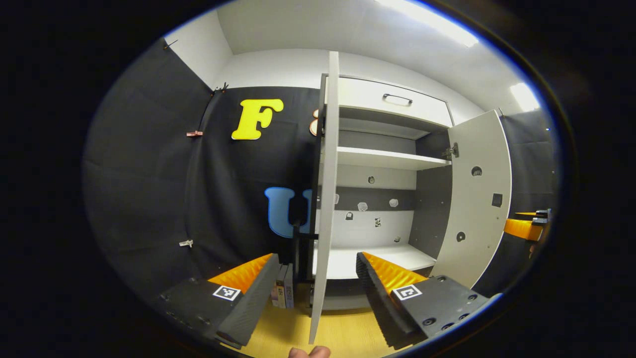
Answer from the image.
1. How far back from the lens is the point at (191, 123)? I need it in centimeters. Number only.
65.8
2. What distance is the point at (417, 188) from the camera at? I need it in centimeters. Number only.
70.2
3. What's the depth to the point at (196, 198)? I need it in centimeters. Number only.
72.2
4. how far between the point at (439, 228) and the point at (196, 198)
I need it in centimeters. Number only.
122.7
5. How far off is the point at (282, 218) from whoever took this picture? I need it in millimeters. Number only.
803
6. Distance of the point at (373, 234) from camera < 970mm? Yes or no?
Yes.
